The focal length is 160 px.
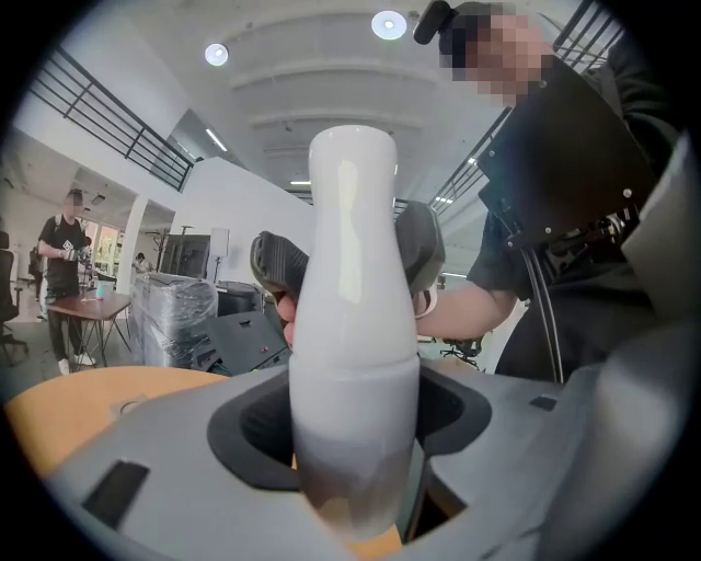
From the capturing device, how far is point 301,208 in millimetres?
3221

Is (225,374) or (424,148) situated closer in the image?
(225,374)

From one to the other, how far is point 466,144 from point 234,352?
831.9 centimetres

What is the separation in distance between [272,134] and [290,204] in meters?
5.437

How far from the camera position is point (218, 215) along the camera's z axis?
3212 mm

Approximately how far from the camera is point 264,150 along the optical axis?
20.407ft

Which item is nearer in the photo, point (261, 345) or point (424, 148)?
point (261, 345)

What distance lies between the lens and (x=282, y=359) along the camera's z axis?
4.108 ft

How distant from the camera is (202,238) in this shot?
2691 millimetres

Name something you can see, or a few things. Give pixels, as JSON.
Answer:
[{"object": "bottle", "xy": [354, 328]}]

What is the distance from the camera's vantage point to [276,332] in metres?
1.496

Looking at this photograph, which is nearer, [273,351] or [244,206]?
[273,351]

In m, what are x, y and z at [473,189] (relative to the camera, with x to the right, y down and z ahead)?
(2.325, -1.668, 2.471)

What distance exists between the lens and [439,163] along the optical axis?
5.774 meters

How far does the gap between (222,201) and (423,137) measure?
6903 mm

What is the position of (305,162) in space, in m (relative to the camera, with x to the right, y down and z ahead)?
(-2.274, -5.730, 7.129)

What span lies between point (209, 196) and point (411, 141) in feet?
23.012

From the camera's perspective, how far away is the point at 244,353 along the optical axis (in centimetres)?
100.8
